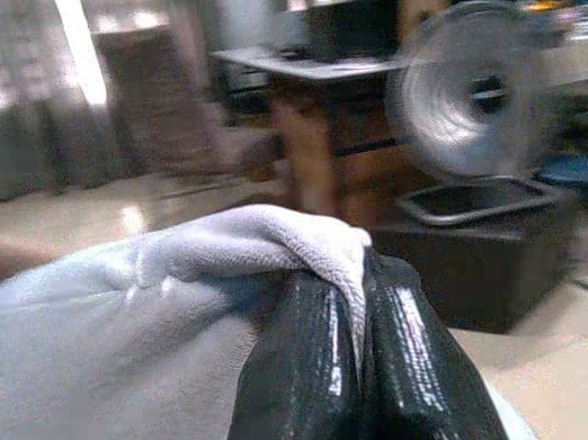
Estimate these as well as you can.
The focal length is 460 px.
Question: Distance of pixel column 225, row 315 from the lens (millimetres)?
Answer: 101

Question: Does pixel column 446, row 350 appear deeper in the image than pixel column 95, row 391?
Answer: No.

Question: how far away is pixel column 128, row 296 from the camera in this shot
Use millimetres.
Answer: 110

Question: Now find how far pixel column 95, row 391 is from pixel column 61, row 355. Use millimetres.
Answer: 14

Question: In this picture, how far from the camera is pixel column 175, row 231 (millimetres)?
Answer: 112

